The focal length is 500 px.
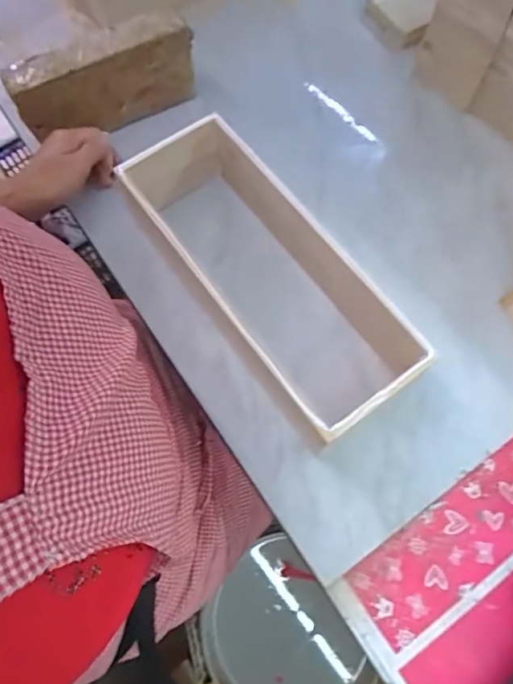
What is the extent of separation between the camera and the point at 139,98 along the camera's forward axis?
59.2 cm

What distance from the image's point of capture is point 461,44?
1.848 ft

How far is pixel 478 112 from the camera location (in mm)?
605

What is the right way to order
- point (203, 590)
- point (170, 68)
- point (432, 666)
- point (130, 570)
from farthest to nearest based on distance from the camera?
point (170, 68), point (203, 590), point (432, 666), point (130, 570)

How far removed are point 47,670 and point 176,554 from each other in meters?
0.239

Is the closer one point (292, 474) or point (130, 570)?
point (130, 570)

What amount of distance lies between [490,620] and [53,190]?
582 millimetres

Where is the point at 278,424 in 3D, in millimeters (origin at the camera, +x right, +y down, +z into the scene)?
(21, 82, 495)

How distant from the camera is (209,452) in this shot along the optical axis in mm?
532

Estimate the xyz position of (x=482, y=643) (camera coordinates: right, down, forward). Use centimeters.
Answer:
(19.9, 26.5, 44.5)

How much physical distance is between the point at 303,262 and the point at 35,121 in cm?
33.6

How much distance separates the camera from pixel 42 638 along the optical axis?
8.85 inches

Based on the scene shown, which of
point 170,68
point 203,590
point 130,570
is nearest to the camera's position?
point 130,570

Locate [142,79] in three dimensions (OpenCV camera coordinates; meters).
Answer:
(-0.132, -0.305, 0.573)

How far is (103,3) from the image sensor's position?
0.645 metres

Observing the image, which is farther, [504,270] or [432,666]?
[504,270]

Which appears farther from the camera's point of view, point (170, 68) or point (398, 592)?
point (170, 68)

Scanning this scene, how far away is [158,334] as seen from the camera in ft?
1.725

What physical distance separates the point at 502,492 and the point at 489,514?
2.6 centimetres

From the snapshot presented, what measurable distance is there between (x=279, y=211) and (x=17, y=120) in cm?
35.5

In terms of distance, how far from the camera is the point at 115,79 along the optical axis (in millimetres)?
560

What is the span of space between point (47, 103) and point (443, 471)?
1.839 ft

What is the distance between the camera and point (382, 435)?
49.0 centimetres
